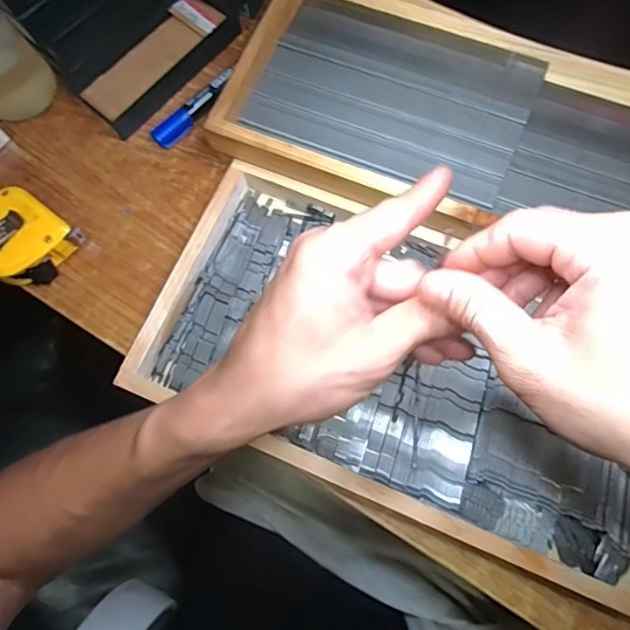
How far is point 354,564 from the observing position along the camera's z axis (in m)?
0.558

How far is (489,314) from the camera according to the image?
0.223 m

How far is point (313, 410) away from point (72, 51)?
390 mm

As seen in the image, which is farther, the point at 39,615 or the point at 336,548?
the point at 39,615

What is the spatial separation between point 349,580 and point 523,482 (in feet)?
0.894

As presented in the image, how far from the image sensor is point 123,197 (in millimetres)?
450

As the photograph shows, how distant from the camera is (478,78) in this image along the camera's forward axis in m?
0.420

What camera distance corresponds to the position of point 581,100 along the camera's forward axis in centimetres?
41.3

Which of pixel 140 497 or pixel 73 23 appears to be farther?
pixel 73 23

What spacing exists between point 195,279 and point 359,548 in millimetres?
344

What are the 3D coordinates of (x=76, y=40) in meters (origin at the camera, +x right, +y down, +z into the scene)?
(-0.197, -0.227, 0.443)

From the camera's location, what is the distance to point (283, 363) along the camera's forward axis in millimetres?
234

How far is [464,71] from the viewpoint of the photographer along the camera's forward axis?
42.4 cm

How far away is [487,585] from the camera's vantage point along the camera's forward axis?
14.06 inches

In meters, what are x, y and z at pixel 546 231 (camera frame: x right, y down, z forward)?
(0.092, -0.033, 0.207)

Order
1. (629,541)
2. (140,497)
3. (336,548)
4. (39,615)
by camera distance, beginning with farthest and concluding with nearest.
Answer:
(39,615) → (336,548) → (629,541) → (140,497)

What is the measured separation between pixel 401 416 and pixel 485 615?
28.0cm

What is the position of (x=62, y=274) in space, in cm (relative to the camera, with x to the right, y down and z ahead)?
(-20.4, -3.3, 43.6)

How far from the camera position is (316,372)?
23.4cm

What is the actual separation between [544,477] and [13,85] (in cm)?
52.7

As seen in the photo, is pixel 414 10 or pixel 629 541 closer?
pixel 629 541

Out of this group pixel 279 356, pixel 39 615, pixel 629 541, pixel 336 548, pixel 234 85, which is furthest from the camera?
pixel 39 615

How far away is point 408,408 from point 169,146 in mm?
300
